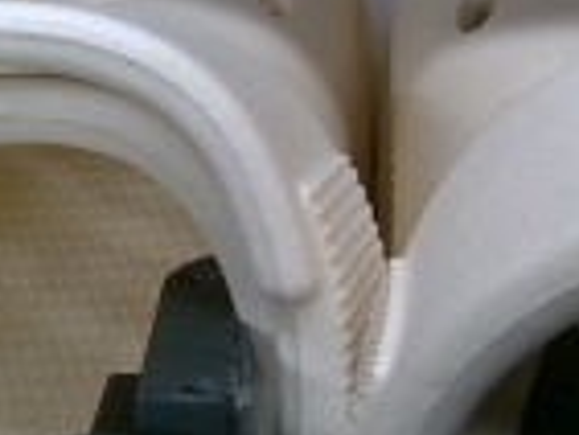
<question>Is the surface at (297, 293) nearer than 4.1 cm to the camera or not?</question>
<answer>No.</answer>
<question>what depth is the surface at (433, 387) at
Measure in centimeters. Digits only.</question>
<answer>6.7</answer>
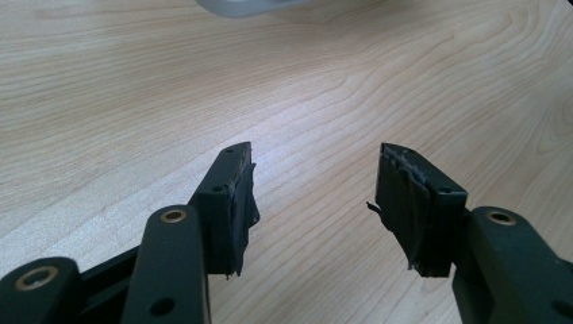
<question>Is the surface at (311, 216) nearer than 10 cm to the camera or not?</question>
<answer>No.</answer>
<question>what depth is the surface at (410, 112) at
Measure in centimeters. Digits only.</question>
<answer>21.3</answer>
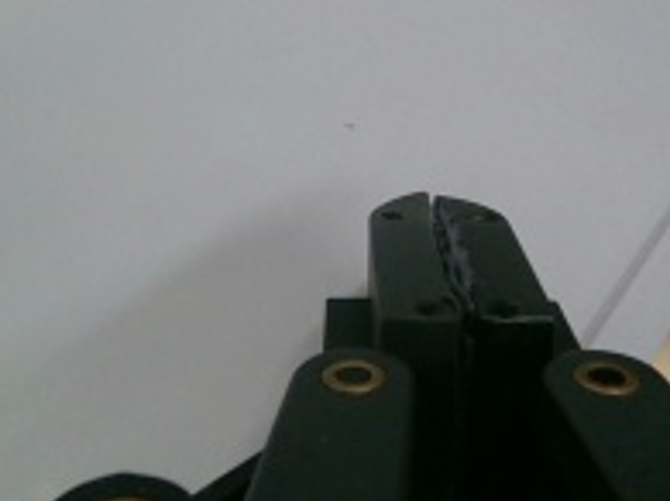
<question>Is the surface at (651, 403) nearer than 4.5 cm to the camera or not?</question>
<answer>No.</answer>
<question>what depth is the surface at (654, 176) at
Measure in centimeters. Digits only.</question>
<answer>13.4</answer>
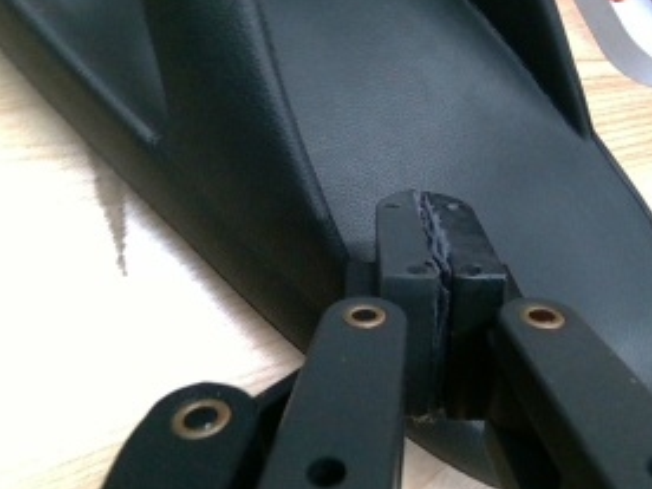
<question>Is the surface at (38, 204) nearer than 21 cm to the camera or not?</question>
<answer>Yes.</answer>
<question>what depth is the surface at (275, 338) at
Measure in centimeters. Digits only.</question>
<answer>12.5</answer>
